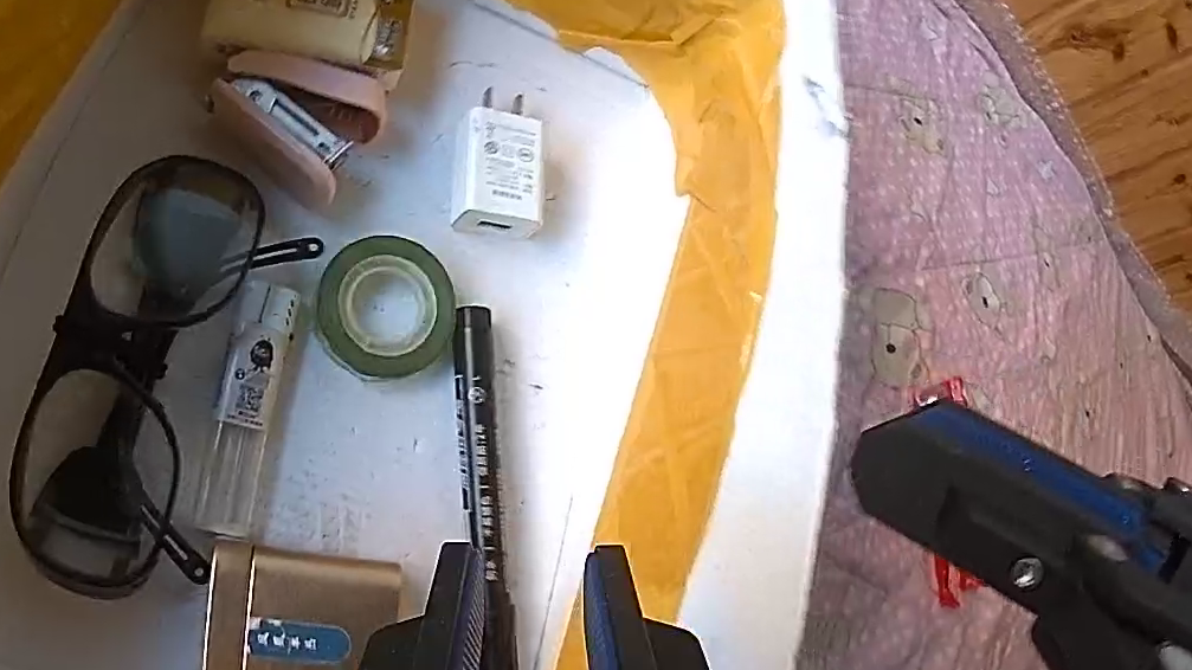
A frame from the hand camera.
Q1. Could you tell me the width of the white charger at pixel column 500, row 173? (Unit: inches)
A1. roughly 1.3 in

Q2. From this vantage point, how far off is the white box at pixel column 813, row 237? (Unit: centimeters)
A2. I'd say 18.1 cm.

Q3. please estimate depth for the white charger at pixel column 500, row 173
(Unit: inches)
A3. 10.0 in, roughly.

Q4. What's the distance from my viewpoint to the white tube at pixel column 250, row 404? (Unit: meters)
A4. Estimated at 0.217 m.

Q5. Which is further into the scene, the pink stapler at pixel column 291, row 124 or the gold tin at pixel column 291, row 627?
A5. Farther: the pink stapler

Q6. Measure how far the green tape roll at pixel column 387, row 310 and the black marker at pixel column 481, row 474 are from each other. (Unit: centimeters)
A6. Best guess: 6.6 cm.

